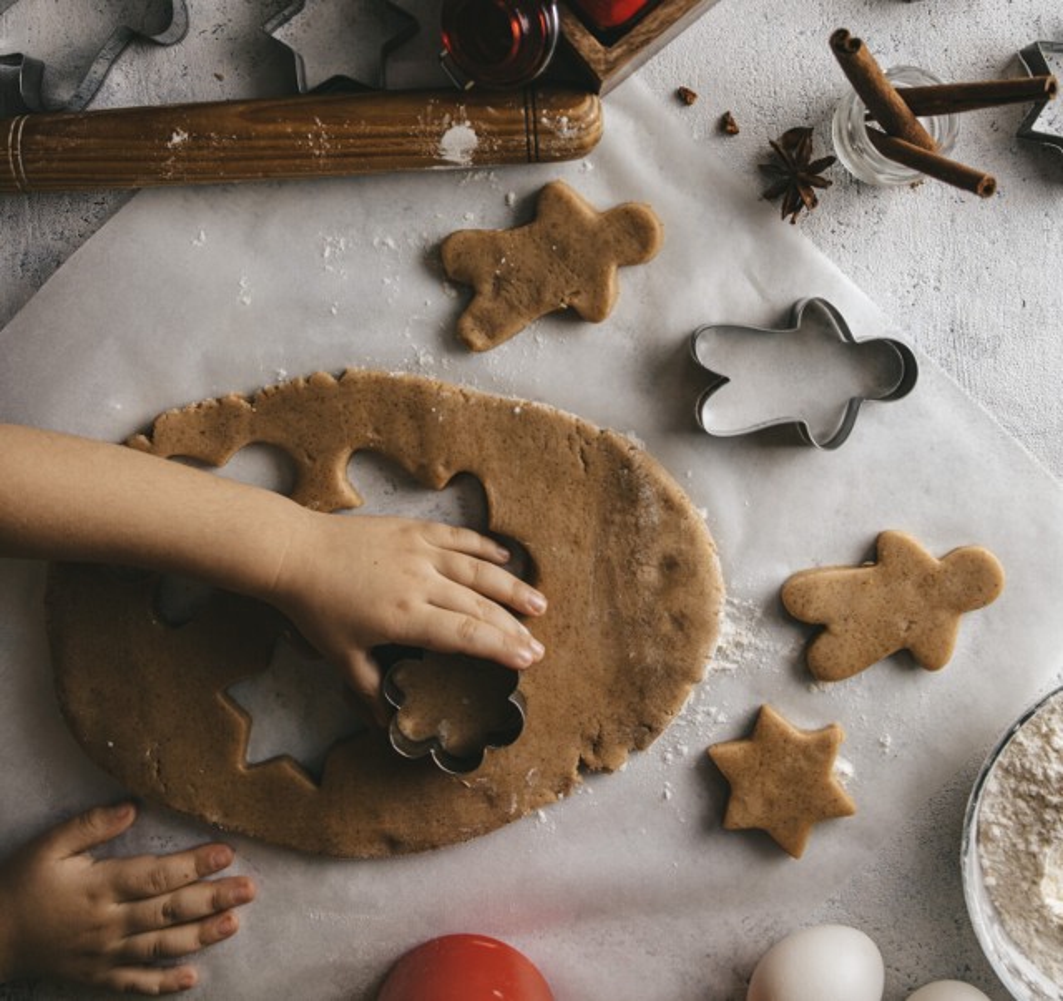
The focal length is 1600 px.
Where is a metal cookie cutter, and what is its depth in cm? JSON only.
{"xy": [798, 375], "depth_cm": 59.6}
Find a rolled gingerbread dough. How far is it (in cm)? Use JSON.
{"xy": [366, 789], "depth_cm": 59.6}
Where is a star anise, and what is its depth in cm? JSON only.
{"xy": [796, 171], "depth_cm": 58.9}
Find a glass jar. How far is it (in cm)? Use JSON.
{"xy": [862, 145], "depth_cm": 58.1}
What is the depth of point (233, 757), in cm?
59.6
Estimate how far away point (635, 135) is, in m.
0.60
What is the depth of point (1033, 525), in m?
0.60
